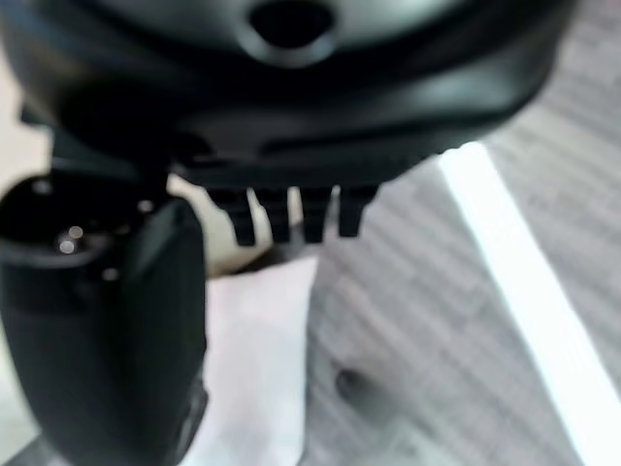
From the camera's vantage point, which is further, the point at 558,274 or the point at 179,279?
the point at 558,274

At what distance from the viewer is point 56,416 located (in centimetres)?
8.0

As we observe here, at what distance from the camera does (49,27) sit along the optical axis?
0.039 meters

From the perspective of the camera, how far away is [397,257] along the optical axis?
0.614 m

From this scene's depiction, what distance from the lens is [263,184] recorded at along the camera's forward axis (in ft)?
0.254

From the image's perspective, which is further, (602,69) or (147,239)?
(602,69)

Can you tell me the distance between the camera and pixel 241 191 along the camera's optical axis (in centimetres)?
10.5

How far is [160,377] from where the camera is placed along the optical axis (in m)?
0.089

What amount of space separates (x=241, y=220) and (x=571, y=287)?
0.666 meters

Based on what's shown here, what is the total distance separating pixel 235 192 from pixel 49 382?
0.074 meters

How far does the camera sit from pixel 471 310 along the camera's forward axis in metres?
0.555

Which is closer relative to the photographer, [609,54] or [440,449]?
[440,449]

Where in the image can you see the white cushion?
(252, 358)

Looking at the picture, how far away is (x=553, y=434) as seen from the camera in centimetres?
46.7

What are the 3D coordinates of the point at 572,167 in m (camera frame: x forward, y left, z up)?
(0.625, -0.564, 0.162)

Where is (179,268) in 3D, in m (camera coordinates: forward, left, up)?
(0.086, 0.038, -0.007)

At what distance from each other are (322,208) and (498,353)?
1.843 ft

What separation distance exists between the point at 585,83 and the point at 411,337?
0.747 metres
